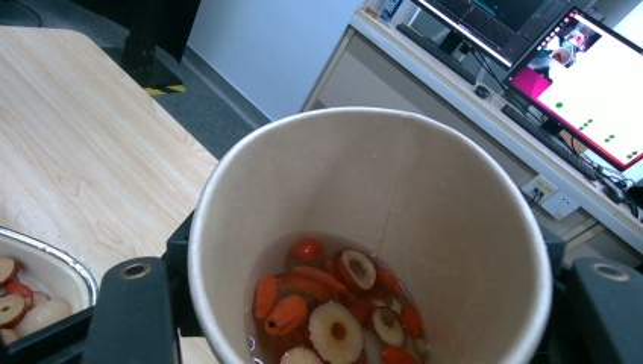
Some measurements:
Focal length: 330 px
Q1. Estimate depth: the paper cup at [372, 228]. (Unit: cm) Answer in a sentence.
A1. The distance between the lens and the paper cup at [372, 228] is 12.7cm.

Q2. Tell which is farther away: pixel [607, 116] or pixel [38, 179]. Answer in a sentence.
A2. Of pixel [607, 116] and pixel [38, 179], the one sitting further away is pixel [607, 116].

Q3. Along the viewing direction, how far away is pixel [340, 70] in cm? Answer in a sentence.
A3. Pixel [340, 70] is at a depth of 144.3cm.

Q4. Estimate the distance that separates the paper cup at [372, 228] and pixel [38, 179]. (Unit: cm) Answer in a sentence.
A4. A straight line from the paper cup at [372, 228] to pixel [38, 179] would be 38.0cm long.

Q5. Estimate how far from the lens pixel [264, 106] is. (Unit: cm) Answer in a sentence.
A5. Pixel [264, 106] sits 168.8cm from the camera.

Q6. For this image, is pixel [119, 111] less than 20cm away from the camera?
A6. no

